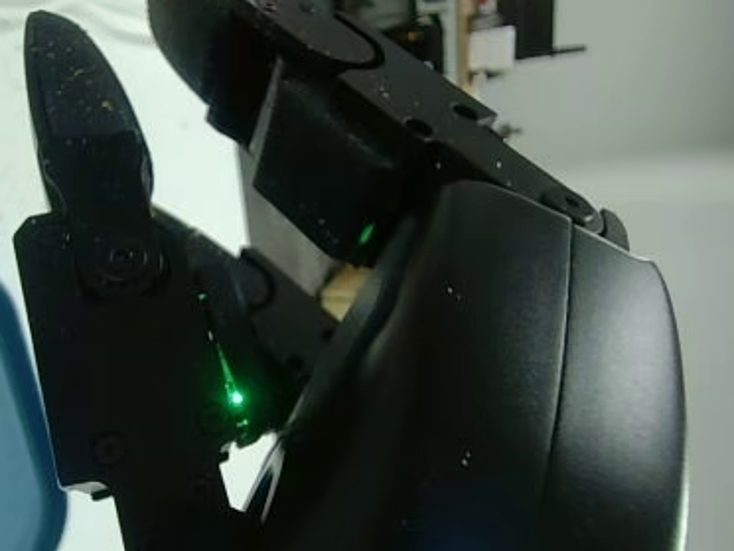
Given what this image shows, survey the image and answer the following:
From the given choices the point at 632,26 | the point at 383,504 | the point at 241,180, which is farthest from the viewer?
the point at 632,26

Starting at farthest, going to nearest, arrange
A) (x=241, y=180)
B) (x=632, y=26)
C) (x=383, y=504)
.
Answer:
(x=632, y=26), (x=241, y=180), (x=383, y=504)

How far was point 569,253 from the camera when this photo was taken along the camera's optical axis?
79 millimetres

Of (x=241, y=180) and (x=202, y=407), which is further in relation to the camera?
(x=241, y=180)

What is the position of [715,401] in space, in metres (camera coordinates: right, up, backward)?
(1.691, -0.632, -3.214)

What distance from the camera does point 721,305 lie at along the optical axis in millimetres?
3141

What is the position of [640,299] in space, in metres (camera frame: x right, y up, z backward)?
(0.033, -0.003, -0.079)

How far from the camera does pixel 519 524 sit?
0.057 meters

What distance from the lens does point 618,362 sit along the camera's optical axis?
0.235 feet

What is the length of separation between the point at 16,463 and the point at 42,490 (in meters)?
0.025

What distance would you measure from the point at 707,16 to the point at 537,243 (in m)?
3.968

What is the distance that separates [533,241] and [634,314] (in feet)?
0.047

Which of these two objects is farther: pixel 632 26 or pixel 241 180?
pixel 632 26

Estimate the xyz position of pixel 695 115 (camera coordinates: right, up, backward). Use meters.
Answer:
(1.710, 0.835, -3.547)

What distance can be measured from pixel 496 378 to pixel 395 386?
0.011 metres

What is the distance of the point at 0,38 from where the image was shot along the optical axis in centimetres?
26.5

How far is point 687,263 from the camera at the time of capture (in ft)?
10.311

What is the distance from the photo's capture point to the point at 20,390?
10.50 inches

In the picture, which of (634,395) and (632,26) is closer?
(634,395)

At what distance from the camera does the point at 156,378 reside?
0.071 m

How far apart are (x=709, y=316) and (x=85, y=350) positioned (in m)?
3.507

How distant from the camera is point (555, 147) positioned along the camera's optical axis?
370.1cm

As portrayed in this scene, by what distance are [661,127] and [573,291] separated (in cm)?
391.7
